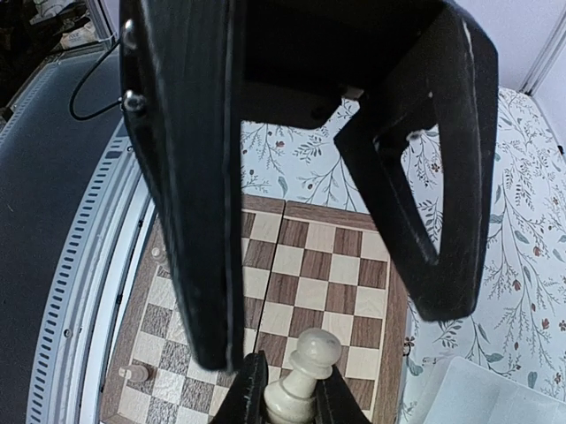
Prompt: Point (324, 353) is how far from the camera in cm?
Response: I'd estimate 6.5 centimetres.

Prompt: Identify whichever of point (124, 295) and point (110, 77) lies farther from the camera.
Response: Point (110, 77) is more distant.

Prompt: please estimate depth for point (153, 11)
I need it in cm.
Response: It's roughly 3.3 centimetres from the lens.

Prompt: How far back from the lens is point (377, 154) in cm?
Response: Maybe 9.7 centimetres.

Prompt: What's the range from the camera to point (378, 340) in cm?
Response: Roughly 26.3 centimetres from the viewpoint.

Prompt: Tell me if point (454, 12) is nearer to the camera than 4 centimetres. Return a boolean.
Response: false

